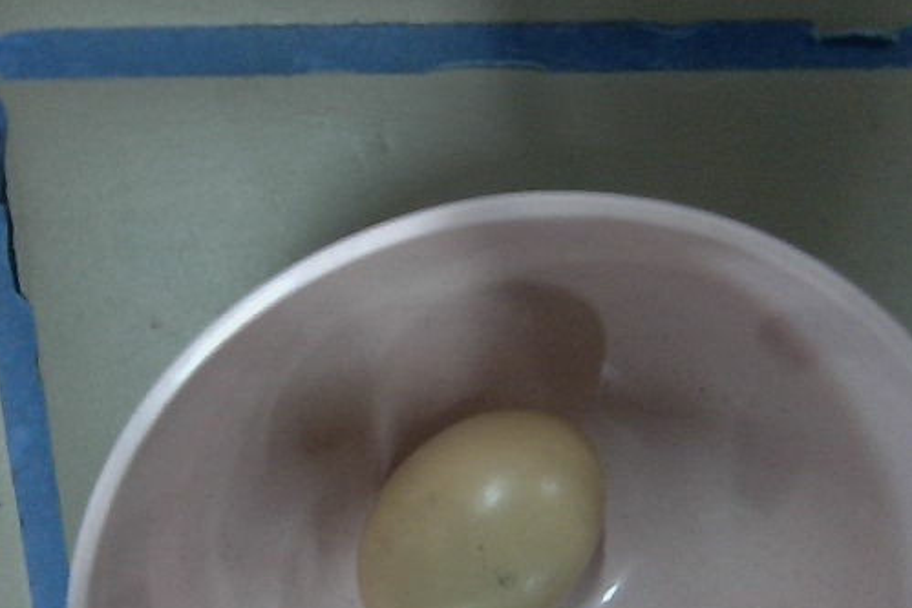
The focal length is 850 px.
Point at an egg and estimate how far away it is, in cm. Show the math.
Location: (481, 526)
Edge pixels: (363, 604), (598, 463)
Size in the image = √((598 − 363)² + (604 − 463)²) = 274 px
Actual size ≈ 5.6 cm
Distance from the camera = focal length × actual size ÷ size in the image = 850 × 5.6 ÷ 274 = 17.4 cm
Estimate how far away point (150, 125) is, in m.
0.179
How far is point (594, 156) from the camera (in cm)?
18.5
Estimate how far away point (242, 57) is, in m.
0.177
